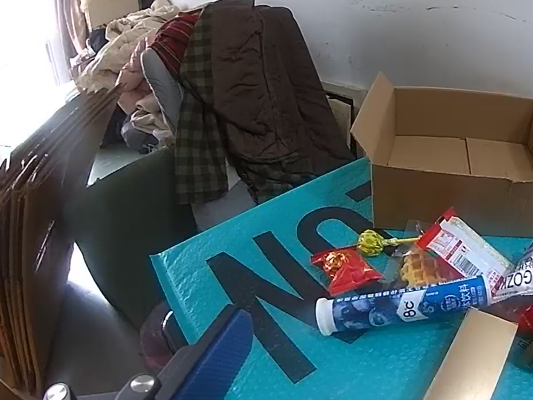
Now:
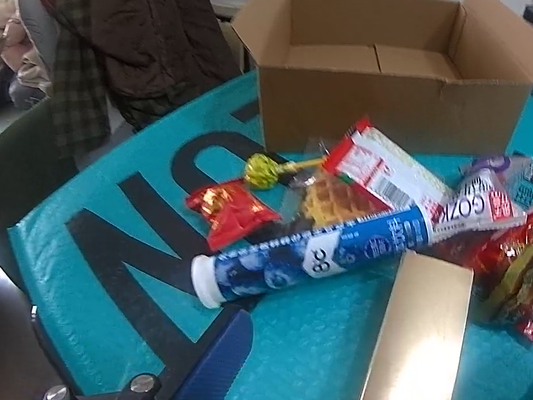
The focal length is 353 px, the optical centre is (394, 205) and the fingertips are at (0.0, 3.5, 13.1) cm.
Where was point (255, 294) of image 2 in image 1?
[360, 328]
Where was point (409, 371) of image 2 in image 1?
[458, 387]
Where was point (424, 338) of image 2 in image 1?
[473, 367]
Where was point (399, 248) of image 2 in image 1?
[466, 305]
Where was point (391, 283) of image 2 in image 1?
[456, 330]
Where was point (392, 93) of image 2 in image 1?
[472, 189]
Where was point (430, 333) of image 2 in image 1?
[478, 364]
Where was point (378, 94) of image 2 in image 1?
[461, 190]
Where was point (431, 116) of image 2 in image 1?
[502, 207]
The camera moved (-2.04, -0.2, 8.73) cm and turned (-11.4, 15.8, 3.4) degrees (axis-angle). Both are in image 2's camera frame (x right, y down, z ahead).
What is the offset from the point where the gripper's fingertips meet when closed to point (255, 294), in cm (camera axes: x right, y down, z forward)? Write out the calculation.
Same point in image 1: (360, 328)
Lens distortion: significant, but it mostly cancels in the depth
Without the rotation = (360, 328) rotated by (11.4, -15.8, -3.4) degrees = (266, 263)
Parallax in y = 263 - 294 = -31 px
Pixels from centre = 263 - 205 = 58 px
Depth = (focal length × move down - pixels from centre × move ahead) / parallax = (353 × (-0.2) - 58 × 8.73) / (-31) = (-70.6 - 506.34) / (-31) = -576.94 / (-31) = 18.6 cm
Right of the camera ≈ -7.9 cm
Down from the camera ≈ 5.1 cm
Offset = (right, down, depth) - fingertips = (-7.9, 5.1, 18.6) - (0.0, 3.5, 13.1) = (-7.9, 1.6, 5.5) cm
Between the fingers? no
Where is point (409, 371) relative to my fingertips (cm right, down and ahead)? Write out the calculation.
Same point in image 1: (458, 387)
Lens distortion: too large to triangulate
Depth by eye ≈ 16.0 cm
Right of the camera ≈ 0.8 cm
Down from the camera ≈ 8.2 cm
Offset = (right, down, depth) - fingertips = (0.8, 8.2, 16.0) - (0.0, 3.5, 13.1) = (0.8, 4.7, 2.9) cm
Between the fingers? no
